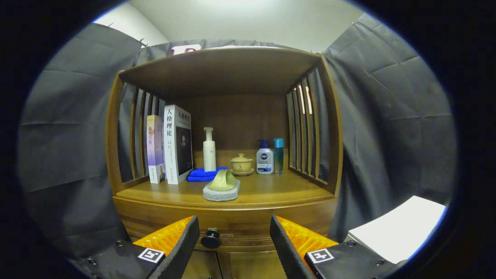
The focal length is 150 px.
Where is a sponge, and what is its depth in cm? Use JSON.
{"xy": [213, 195], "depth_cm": 28.5}
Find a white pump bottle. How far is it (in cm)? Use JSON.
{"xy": [209, 156], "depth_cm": 51.6}
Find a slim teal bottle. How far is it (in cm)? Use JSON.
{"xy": [279, 141], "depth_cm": 49.8}
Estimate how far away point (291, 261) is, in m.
0.07
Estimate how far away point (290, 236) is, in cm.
10.2
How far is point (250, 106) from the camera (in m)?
0.60
